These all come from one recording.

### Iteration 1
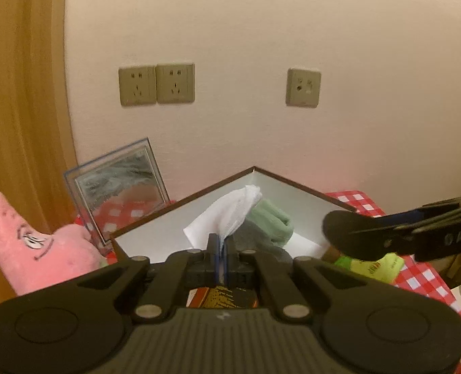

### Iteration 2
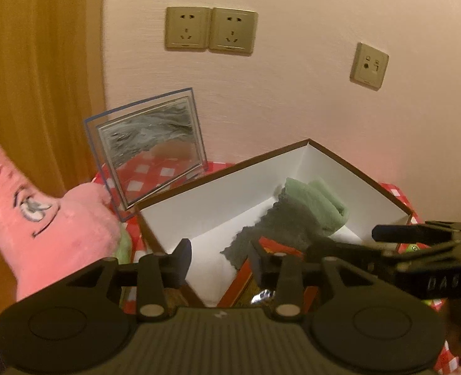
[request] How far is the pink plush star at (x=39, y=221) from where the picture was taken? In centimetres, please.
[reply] Approximately 17.0 cm.
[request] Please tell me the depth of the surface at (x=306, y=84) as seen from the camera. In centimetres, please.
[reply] Approximately 42.6 cm.
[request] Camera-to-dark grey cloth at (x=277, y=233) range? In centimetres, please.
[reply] Approximately 34.0 cm.
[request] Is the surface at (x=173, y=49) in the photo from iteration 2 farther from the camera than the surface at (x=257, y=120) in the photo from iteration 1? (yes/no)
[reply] No.
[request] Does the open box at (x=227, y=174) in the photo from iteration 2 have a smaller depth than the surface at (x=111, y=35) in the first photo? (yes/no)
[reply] Yes.
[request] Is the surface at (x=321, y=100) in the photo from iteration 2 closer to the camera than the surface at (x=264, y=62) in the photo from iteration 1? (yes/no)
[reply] Yes.
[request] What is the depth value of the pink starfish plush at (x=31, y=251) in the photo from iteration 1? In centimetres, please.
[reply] Approximately 24.3 cm.
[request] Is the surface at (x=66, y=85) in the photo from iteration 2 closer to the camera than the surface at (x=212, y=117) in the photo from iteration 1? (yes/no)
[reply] Yes.
